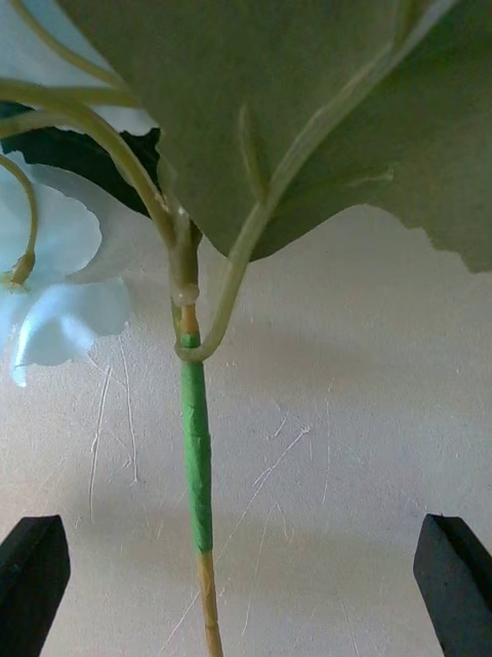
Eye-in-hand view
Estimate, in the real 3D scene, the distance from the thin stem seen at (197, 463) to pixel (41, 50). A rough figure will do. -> 10 cm
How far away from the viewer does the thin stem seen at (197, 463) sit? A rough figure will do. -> 11 cm
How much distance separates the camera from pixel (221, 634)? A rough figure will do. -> 12 cm
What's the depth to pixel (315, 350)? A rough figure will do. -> 10 cm
